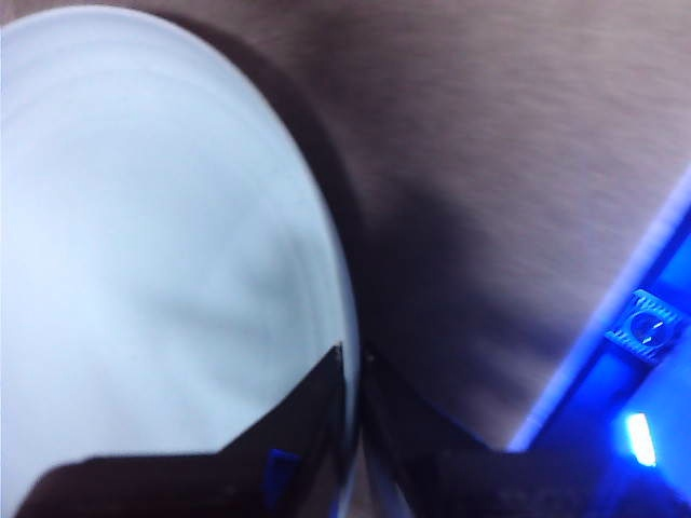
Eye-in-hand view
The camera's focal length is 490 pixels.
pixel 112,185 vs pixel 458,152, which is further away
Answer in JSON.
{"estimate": "pixel 112,185"}
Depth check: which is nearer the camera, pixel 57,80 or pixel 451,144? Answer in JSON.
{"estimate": "pixel 451,144"}
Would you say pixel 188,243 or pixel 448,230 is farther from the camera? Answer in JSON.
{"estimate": "pixel 188,243"}
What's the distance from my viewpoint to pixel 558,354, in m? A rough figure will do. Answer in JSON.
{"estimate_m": 0.13}
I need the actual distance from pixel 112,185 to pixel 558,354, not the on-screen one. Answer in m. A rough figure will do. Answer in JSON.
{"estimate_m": 0.15}
